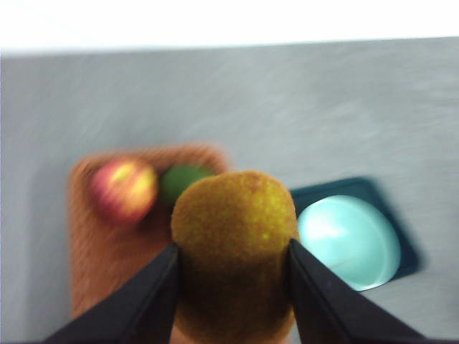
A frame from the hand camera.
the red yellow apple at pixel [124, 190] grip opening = 8.1cm
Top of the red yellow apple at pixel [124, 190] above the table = 8.1cm
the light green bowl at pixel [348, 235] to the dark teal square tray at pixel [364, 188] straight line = 10.9cm
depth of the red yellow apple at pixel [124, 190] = 37.5cm
